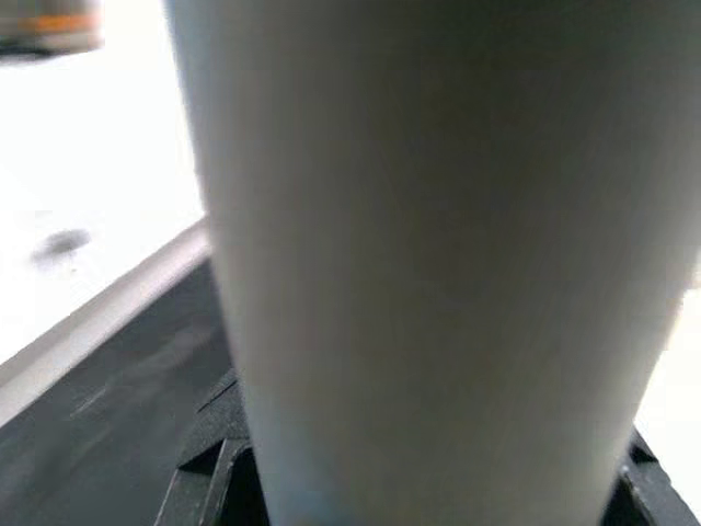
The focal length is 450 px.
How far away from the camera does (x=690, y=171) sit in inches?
1.67

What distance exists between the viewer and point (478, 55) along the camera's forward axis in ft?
0.12

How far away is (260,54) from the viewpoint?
40 mm

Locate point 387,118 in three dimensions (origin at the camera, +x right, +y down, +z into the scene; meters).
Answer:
(0.003, -0.012, 0.039)

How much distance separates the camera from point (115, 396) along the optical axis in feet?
0.88

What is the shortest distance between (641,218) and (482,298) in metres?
0.02

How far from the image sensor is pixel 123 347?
305 millimetres

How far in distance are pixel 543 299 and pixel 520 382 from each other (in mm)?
10

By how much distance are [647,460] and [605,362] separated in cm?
2.8

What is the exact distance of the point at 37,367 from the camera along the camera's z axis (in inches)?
11.55

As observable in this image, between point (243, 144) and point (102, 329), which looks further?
point (102, 329)

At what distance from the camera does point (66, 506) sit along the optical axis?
0.691ft

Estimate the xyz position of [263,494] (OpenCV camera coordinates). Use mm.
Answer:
(-13, 36, 68)

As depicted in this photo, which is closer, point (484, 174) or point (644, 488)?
point (484, 174)

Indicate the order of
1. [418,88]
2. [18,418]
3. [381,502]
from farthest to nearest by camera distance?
[18,418] → [381,502] → [418,88]

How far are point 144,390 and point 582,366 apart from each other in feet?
0.91

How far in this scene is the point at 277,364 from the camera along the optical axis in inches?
2.17

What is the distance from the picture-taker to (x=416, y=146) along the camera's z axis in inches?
1.55

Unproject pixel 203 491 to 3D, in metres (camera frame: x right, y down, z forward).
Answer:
(-0.021, 0.033, 0.063)

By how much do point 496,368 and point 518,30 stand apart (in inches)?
1.29

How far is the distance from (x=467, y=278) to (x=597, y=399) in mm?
24

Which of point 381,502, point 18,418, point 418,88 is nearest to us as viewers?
point 418,88
